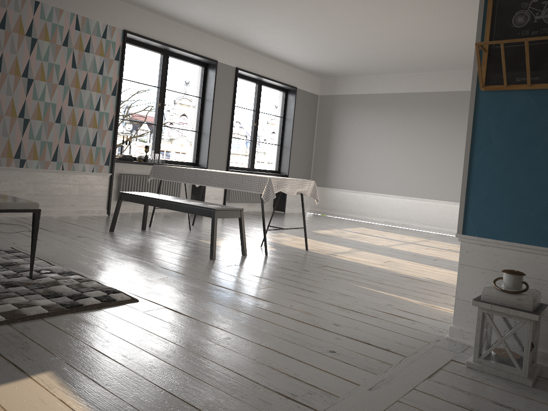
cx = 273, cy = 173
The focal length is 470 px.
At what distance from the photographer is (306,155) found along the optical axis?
1037 cm

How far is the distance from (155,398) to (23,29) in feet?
17.5

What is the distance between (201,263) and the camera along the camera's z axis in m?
4.06

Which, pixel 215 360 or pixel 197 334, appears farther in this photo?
pixel 197 334

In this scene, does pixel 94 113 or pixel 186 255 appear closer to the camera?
pixel 186 255

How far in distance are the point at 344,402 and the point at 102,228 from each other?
4.28m

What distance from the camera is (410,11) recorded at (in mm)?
5924

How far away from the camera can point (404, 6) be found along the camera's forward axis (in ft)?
18.9

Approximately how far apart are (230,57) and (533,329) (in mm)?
7034

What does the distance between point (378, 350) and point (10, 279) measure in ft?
7.40

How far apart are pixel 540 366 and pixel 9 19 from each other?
6.06 meters

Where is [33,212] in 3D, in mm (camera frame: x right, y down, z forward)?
(-1514, 250, 2986)

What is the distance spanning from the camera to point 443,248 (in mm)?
6641

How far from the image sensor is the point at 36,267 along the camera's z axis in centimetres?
327

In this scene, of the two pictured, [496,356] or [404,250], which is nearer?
[496,356]

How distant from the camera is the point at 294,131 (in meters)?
9.95

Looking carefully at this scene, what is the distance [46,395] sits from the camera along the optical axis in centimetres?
164

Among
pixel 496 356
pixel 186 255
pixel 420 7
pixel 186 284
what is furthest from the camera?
pixel 420 7

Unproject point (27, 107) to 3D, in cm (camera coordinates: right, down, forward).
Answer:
(-299, -79, 574)

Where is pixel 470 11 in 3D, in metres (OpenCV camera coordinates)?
(2.38, -1.96, 5.73)

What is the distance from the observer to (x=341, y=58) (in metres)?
8.57

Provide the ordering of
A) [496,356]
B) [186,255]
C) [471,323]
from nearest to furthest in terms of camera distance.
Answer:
[496,356], [471,323], [186,255]

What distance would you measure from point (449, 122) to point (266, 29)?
387cm
